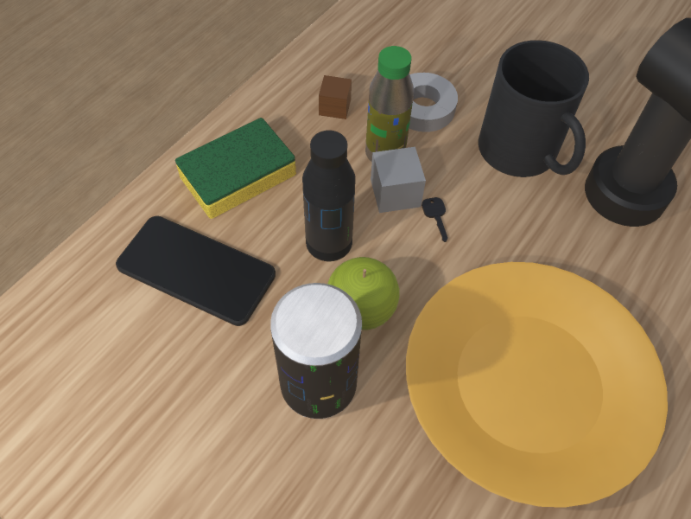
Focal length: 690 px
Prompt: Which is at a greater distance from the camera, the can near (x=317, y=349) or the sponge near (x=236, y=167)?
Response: The sponge.

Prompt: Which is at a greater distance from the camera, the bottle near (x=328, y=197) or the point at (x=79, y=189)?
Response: The point at (x=79, y=189).

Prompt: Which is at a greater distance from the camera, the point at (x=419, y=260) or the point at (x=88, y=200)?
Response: The point at (x=88, y=200).

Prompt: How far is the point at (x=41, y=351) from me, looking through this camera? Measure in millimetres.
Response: 612 mm.

